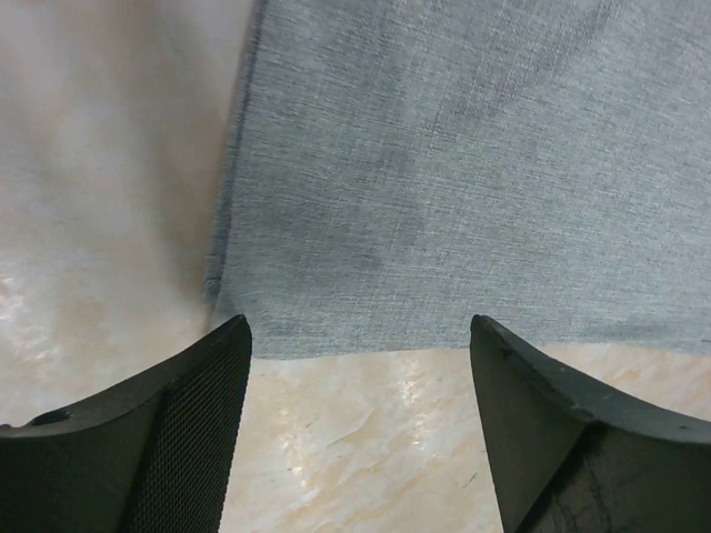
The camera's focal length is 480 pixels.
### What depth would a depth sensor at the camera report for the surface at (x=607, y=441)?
It's roughly 6.5 cm from the lens.

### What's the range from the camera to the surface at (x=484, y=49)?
I'd estimate 15.4 cm.

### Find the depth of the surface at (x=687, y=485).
About 5.1 cm.

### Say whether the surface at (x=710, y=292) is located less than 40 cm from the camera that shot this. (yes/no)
yes

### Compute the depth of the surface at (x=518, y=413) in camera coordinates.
Somewhere near 10.2 cm.

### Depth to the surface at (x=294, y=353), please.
18.1 cm, roughly.

